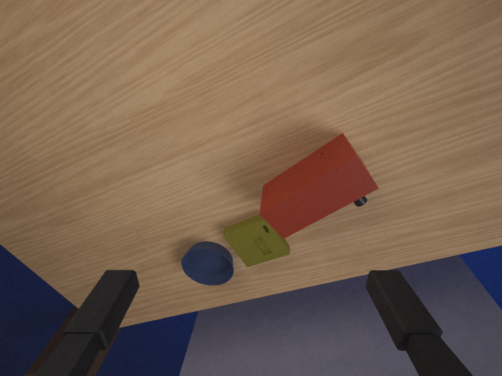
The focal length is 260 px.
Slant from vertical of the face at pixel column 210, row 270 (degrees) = 88
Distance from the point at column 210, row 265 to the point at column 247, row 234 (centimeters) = 13.0
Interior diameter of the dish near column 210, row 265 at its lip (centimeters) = 9.8
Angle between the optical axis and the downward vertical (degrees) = 32
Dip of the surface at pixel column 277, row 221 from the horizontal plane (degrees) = 0
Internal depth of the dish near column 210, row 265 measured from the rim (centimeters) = 2.1
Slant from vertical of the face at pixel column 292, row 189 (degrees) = 1
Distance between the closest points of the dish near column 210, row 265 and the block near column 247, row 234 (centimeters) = 1.9
